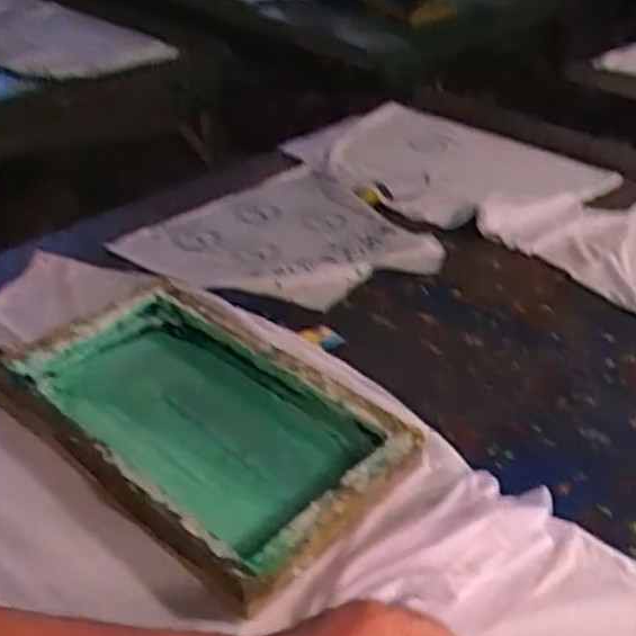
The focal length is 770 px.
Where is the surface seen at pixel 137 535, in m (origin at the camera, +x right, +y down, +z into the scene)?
(-0.160, 0.194, 0.694)

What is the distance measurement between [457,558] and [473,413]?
25.0 cm

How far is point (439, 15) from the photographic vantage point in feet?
8.62

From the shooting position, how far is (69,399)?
33.08 inches

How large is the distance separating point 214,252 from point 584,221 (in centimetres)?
57.3

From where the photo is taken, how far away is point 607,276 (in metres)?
1.06

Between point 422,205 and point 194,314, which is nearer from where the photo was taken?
point 194,314

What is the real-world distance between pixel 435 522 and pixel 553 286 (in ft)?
1.69

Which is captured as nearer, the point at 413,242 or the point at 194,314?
the point at 194,314

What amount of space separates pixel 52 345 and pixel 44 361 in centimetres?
2.2

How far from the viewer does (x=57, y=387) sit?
0.86m

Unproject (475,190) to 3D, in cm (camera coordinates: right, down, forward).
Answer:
(29.6, -23.9, 144.4)

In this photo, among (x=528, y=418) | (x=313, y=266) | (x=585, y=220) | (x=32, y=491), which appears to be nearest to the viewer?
(x=32, y=491)

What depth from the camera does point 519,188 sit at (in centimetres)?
140.8

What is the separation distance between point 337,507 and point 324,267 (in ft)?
1.49

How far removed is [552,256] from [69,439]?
0.72 metres

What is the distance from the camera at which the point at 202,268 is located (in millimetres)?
1096

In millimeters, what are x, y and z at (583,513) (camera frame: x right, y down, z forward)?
(260, 192, 741)

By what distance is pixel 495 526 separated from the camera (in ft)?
2.25

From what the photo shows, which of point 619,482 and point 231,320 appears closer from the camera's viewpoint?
point 619,482

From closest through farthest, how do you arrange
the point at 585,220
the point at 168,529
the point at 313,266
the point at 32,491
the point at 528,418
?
the point at 168,529 < the point at 32,491 < the point at 528,418 < the point at 313,266 < the point at 585,220

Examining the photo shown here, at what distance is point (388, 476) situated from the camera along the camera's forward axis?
2.343ft

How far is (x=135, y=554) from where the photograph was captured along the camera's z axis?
681 millimetres
